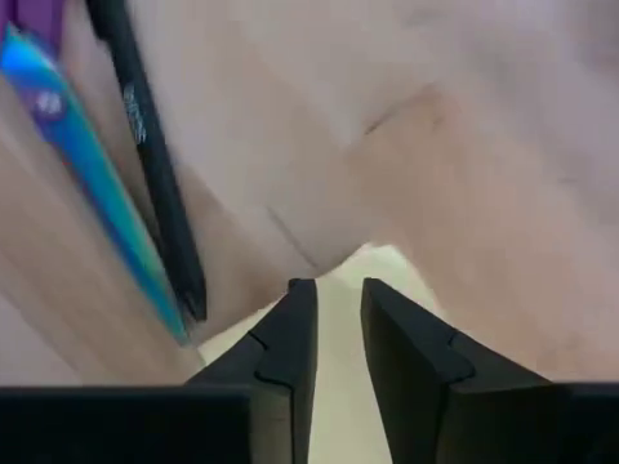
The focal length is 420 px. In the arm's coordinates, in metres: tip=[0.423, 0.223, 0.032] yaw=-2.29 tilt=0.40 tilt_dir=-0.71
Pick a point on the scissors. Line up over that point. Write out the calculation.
Scissors: pixel (13, 26)
Going straight down, the gripper lands at: (336, 286)
Error right in the picture ~ -0.111 m
Error up in the picture ~ 0.089 m
Picture right, in the arm's axes = (cos(yaw), sin(yaw)) = (cos(-2.29), sin(-2.29)) = (-0.659, -0.752)
Picture up, in the arm's axes = (-sin(yaw), cos(yaw)) = (0.752, -0.659)
Move = error right * picture right + error up * picture up = -0.111 * (-0.659, -0.752) + 0.089 * (0.752, -0.659) = (0.140, 0.025) m
New position = tip + move = (0.423, 0.223) + (0.140, 0.025) = (0.563, 0.248) m
Length of the move = sqrt(0.140**2 + 0.025**2) = 0.142 m
Lined up already (within 0.02 m)? 0.142 >= 0.02, so no
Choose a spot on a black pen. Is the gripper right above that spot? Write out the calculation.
Black pen: pixel (147, 126)
Going straight down, the gripper lands at: (336, 286)
Error right in the picture ~ -0.066 m
Error up in the picture ~ 0.056 m
Picture right, in the arm's axes = (cos(yaw), sin(yaw)) = (cos(-2.29), sin(-2.29)) = (-0.659, -0.752)
Picture up, in the arm's axes = (-sin(yaw), cos(yaw)) = (0.752, -0.659)
Move = error right * picture right + error up * picture up = -0.066 * (-0.659, -0.752) + 0.056 * (0.752, -0.659) = (0.086, 0.013) m
New position = tip + move = (0.423, 0.223) + (0.086, 0.013) = (0.509, 0.236) m
Length of the move = sqrt(0.086**2 + 0.013**2) = 0.087 m
Lined up (within 0.02 m)? 0.087 >= 0.02, so no
